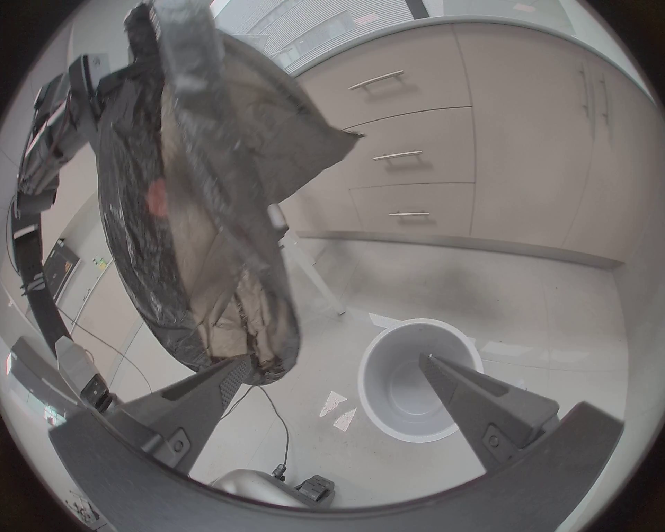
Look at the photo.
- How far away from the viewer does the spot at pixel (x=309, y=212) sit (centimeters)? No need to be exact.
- Close to 90 cm.
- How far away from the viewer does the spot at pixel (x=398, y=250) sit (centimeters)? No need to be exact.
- Close to 82 cm.
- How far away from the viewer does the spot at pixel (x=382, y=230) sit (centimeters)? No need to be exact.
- Close to 77 cm.
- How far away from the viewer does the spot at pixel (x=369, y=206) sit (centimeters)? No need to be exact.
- Close to 70 cm.
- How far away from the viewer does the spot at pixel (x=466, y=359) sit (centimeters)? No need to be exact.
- Close to 27 cm.
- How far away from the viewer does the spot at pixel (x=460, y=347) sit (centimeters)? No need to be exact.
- Close to 29 cm.
